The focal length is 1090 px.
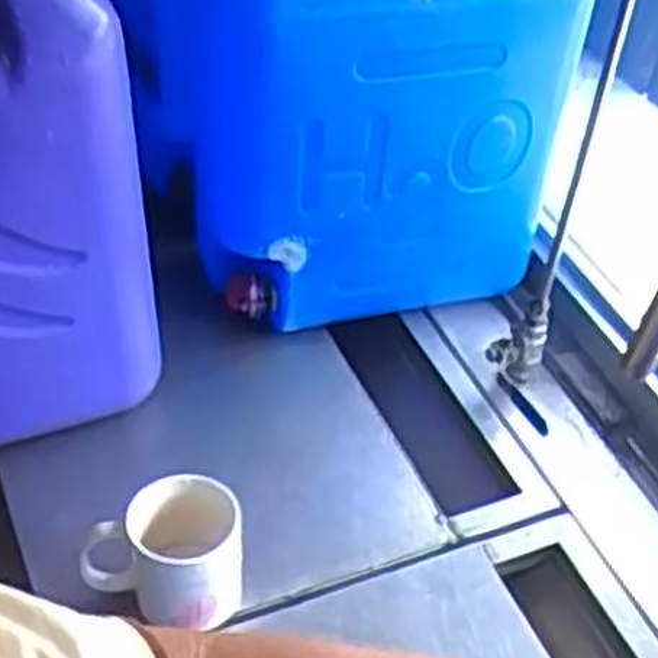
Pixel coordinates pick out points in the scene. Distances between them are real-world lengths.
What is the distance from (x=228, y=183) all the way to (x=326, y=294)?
0.154 metres

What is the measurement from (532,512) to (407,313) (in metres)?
0.269

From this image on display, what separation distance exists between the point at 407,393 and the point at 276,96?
1.084 ft

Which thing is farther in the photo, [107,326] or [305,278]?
[305,278]

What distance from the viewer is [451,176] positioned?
3.119 feet

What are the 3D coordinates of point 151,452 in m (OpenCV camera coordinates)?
(-0.161, 0.114, 1.000)

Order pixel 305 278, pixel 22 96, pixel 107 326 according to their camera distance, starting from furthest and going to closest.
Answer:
1. pixel 305 278
2. pixel 107 326
3. pixel 22 96

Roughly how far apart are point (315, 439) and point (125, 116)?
1.099 feet

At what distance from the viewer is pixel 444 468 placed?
1096 mm

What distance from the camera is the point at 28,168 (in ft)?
2.626

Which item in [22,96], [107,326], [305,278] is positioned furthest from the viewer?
[305,278]

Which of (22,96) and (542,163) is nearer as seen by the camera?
(22,96)

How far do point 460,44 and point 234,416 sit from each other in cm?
39.0

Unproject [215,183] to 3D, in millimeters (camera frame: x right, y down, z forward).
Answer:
(-111, -142, 1100)

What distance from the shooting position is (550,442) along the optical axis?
3.484ft

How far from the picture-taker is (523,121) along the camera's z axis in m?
0.940

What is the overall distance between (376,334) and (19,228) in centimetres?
40.8

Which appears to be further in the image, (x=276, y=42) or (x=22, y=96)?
(x=276, y=42)

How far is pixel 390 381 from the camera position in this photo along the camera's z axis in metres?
1.107

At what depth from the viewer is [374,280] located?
101.7cm

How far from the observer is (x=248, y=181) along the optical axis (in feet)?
3.418

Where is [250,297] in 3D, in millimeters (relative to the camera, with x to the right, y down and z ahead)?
(-74, -28, 1040)

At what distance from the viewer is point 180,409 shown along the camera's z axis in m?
1.023
